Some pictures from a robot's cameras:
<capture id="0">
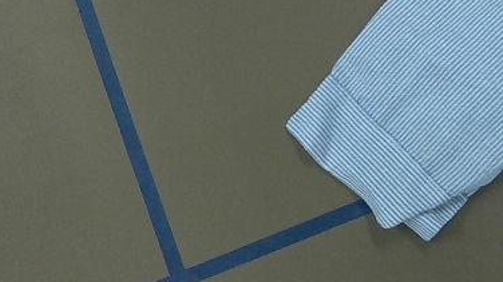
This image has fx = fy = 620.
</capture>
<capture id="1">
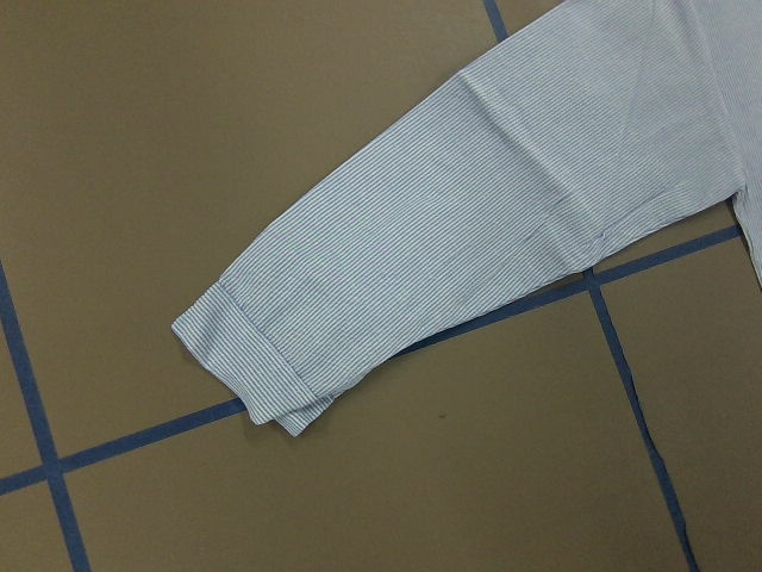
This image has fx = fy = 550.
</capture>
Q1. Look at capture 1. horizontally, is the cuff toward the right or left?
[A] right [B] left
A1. [B] left

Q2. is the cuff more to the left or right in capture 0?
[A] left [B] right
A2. [B] right

